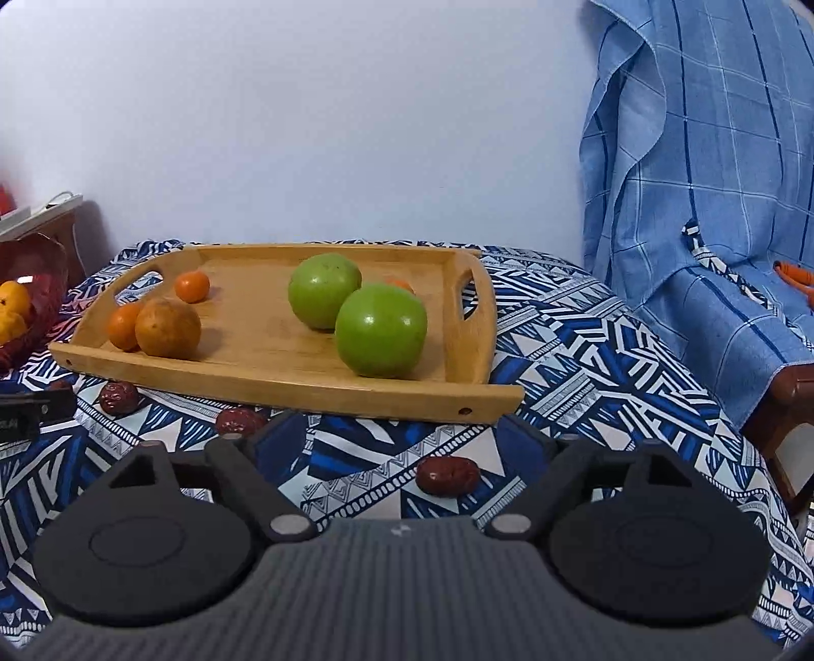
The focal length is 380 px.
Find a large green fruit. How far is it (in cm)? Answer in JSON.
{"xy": [380, 322], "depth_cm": 21.2}
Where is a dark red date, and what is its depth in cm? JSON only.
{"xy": [439, 476], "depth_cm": 17.1}
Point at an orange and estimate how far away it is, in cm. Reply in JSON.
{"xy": [193, 283], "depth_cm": 32.5}
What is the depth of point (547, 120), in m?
0.516
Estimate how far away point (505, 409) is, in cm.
20.3
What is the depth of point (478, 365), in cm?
22.1
